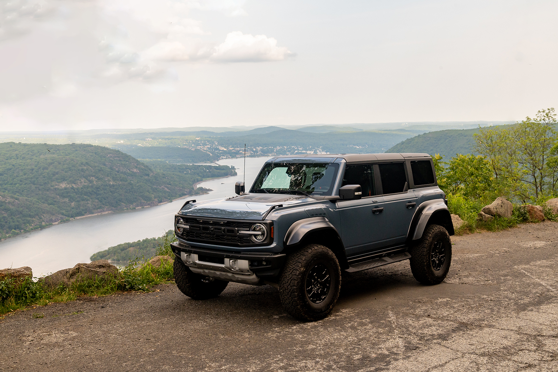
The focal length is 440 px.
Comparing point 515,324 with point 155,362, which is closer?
point 155,362

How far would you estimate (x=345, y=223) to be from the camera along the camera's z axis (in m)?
5.81

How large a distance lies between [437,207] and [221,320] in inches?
153

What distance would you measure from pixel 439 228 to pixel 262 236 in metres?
3.40

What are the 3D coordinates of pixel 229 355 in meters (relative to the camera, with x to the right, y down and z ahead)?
(-0.49, 1.65, 4.26)

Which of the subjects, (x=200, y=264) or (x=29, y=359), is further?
(x=200, y=264)

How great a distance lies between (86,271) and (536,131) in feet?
168

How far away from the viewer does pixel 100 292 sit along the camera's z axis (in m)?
7.02

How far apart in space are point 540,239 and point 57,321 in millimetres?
11070

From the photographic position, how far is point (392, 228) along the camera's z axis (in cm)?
650

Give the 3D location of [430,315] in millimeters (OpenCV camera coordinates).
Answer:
(1872, 1608, 5406)

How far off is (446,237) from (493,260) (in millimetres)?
2481

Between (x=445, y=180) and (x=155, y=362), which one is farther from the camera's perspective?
(x=445, y=180)

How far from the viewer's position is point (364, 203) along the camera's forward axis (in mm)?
6117

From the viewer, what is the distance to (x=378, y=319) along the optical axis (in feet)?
17.5

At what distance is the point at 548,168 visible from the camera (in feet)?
148

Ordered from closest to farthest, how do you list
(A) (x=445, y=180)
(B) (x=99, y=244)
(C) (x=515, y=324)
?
(C) (x=515, y=324), (A) (x=445, y=180), (B) (x=99, y=244)

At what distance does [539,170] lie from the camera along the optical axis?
46719mm

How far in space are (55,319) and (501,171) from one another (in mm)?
48956

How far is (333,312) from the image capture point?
5680 mm

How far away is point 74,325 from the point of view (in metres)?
5.46

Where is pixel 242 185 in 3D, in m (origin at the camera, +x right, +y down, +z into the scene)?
(-0.58, 0.00, 6.82)

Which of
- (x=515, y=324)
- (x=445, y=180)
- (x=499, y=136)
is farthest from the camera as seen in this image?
(x=499, y=136)
